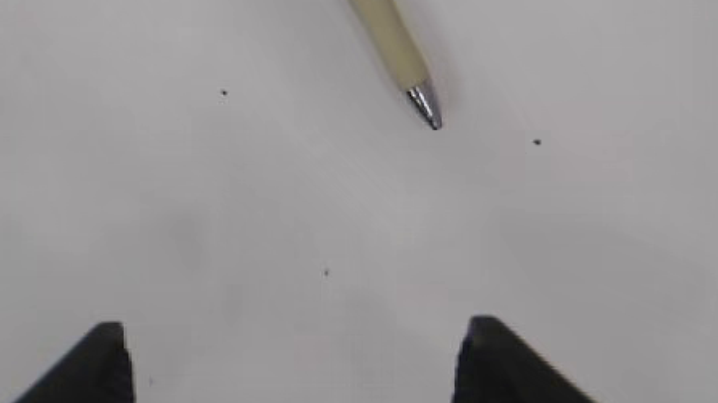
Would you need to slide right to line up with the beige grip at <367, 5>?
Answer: yes
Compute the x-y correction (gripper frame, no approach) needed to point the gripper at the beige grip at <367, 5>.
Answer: Go 0.026 m right and 0.023 m up.
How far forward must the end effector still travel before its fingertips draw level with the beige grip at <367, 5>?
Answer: 0.134 m along the approach axis.
